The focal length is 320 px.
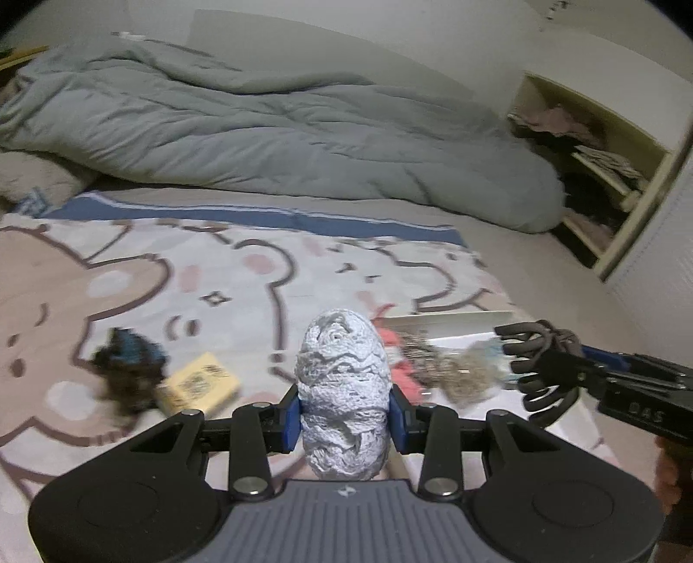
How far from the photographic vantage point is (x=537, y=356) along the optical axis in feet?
0.602

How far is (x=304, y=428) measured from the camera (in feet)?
0.414

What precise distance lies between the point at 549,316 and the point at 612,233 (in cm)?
72.9

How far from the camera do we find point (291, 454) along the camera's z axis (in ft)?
0.939

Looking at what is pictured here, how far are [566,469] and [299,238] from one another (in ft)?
1.653

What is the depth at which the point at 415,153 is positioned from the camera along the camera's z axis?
77.3 cm

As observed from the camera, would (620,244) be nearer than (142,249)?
No

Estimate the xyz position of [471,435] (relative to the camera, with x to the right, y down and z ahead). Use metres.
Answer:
(0.040, 0.038, 0.093)

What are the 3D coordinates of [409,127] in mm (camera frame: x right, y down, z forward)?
(199, -598, 887)

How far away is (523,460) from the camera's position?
0.064 m

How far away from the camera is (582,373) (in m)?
0.144

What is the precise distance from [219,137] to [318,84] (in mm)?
469

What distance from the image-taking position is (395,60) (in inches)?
36.11

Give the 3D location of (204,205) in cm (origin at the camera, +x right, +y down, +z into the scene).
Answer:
(-26.1, -20.4, 53.2)

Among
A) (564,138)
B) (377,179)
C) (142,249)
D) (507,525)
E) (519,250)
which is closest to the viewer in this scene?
(507,525)

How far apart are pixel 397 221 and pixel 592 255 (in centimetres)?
87.0

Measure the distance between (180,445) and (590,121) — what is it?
1755 mm

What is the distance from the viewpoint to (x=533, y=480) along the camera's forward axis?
56 mm

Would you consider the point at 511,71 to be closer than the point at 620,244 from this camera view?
No

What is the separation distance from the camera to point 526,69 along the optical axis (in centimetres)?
100.4

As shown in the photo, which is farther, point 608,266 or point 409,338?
point 608,266

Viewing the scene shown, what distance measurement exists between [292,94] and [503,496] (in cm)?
102.4

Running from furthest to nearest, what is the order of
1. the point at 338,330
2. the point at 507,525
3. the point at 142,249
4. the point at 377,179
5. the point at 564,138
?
the point at 564,138 > the point at 377,179 > the point at 142,249 > the point at 338,330 > the point at 507,525
